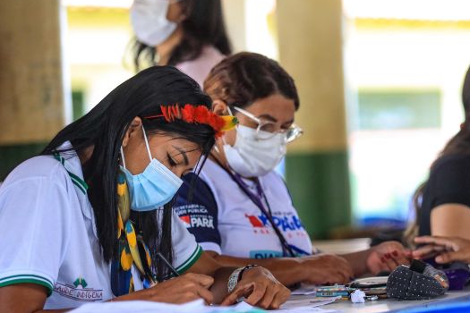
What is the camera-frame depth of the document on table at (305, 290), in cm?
480.4
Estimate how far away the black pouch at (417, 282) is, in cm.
412.8
